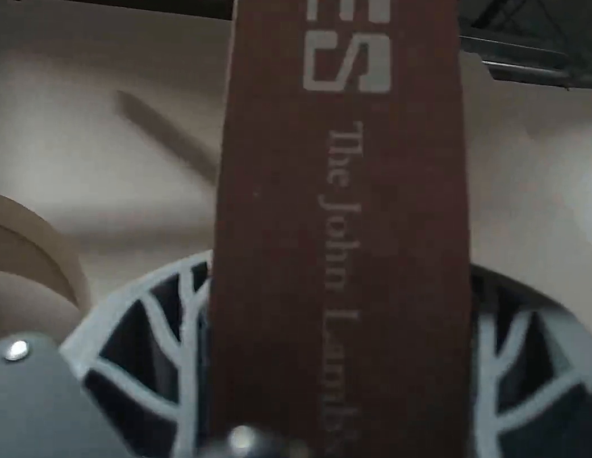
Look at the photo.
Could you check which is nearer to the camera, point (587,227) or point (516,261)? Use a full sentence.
Between point (516,261) and point (587,227), the nearer to the camera turns out to be point (516,261).
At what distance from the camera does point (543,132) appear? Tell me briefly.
The scene depth at point (543,132) is 3.18 m.
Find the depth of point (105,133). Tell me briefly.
In camera coordinates, point (105,133) has a depth of 1.77 m.
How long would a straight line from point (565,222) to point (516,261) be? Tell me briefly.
The straight-line distance between point (565,222) and point (516,261) is 0.47 m.
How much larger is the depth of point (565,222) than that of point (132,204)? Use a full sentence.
Along the depth axis, point (565,222) lies beyond point (132,204) by 0.78 m.
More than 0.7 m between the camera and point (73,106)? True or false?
true
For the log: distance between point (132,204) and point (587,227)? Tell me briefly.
Between point (132,204) and point (587,227), the distance is 2.38 m.
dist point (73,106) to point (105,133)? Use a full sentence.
Measured point to point, point (73,106) and point (105,133) are 0.14 m apart.
